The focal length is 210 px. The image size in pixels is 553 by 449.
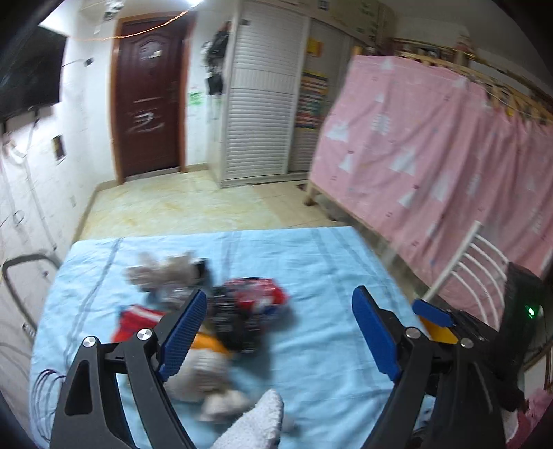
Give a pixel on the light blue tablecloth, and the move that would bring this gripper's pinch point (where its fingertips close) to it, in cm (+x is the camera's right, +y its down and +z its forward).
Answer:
(311, 262), offset (5.5, 0.9, 20.9)

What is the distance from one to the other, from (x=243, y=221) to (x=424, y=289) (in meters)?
1.463

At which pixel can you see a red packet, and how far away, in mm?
(257, 296), 239 mm

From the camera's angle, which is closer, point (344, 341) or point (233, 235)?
point (344, 341)

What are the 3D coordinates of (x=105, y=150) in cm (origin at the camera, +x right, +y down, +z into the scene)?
(-193.9, -95.9, 165.3)

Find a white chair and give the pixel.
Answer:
[476,272]

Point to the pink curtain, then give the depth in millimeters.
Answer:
(431, 165), 1012 millimeters

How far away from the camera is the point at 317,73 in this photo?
5.908 ft

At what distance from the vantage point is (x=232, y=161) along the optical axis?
2010mm

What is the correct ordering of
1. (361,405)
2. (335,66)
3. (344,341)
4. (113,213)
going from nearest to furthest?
(361,405) → (344,341) → (113,213) → (335,66)

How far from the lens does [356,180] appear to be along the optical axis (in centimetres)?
148.3

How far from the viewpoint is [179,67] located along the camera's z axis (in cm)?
162.7

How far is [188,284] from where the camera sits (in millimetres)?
220

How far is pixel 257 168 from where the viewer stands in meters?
2.203

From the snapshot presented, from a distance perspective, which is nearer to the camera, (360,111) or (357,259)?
(357,259)

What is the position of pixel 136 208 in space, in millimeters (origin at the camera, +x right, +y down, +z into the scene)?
(-1325, -255, 1665)

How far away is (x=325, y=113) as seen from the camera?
2.185 metres

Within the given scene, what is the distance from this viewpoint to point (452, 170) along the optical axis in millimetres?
891

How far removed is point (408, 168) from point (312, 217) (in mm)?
964

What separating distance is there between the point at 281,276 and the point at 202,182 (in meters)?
2.157

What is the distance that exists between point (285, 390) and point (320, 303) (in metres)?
0.132
